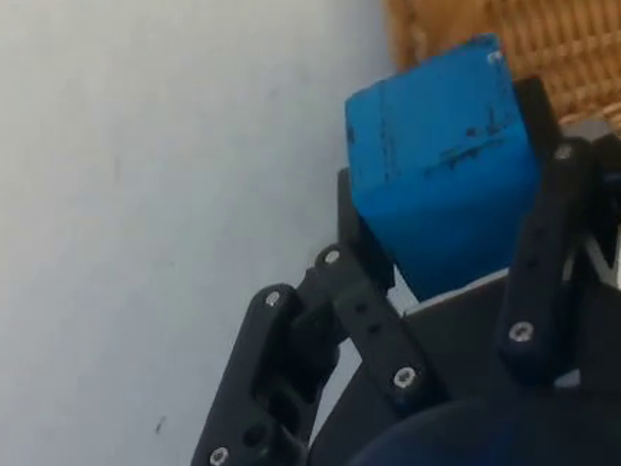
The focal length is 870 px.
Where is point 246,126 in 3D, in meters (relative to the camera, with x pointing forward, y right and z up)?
(0.389, -0.028, 0.047)

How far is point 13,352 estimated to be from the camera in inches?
18.85

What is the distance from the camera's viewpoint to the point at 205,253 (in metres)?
0.432

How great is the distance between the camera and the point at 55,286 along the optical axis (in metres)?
0.450

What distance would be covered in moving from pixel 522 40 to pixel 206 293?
0.202 m

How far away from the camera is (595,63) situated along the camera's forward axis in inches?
13.69

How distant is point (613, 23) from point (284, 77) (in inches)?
5.24

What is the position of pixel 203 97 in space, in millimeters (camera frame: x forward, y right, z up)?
(382, -46, 58)

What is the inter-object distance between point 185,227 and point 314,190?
67mm

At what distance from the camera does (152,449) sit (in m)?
0.522

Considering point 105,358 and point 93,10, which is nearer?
point 93,10

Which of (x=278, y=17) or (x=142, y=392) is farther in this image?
(x=142, y=392)

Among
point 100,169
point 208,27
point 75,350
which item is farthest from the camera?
point 75,350

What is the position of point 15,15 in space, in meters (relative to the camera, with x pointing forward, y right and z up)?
(0.365, -0.120, 0.088)

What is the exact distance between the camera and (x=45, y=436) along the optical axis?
0.519 meters

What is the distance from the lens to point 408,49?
297mm

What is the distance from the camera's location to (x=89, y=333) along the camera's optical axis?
468mm

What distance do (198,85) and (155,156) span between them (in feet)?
0.140

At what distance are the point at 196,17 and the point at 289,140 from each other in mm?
66

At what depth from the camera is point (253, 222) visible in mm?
419

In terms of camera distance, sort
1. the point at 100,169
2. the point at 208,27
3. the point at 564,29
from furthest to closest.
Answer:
the point at 100,169
the point at 208,27
the point at 564,29

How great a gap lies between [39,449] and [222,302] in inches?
6.68

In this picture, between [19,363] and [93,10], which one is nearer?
[93,10]
